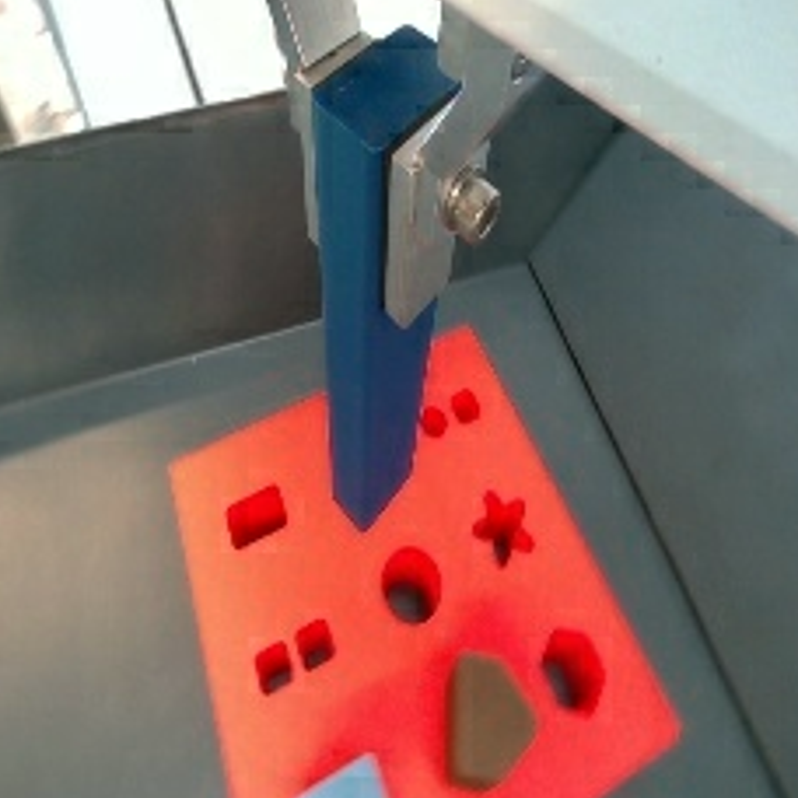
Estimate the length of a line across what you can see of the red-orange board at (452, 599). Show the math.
Physical span ≈ 23.2 cm
Opposite edges: (214, 709), (583, 539)
Apparent span = √((583 - 214)² + (709 - 539)²) = 406 px
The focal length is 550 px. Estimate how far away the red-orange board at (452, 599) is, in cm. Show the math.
Depth = focal length · physical span / apparent span = 550 · 23.2 / 406 = 31.4 cm
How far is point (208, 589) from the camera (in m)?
0.325
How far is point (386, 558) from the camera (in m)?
0.335
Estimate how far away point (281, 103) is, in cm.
37.9
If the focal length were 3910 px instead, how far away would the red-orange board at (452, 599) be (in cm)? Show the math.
Depth = focal length · physical span / apparent span = 3910 · 23.2 / 406 = 223.4 cm
